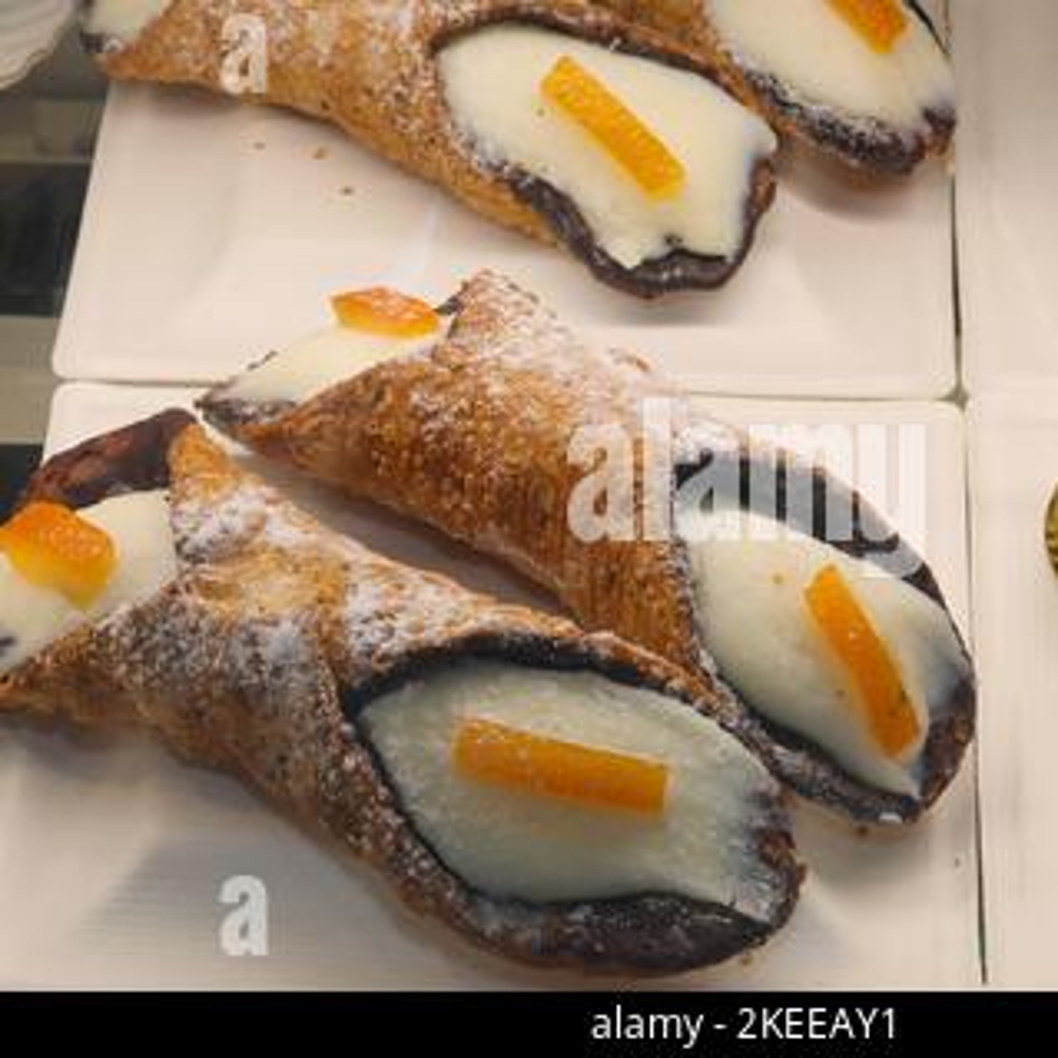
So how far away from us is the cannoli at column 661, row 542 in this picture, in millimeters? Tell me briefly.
The cannoli at column 661, row 542 has a depth from the camera of 623 mm.
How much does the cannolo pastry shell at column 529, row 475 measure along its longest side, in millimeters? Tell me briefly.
In real life, the cannolo pastry shell at column 529, row 475 is about 139 mm long.
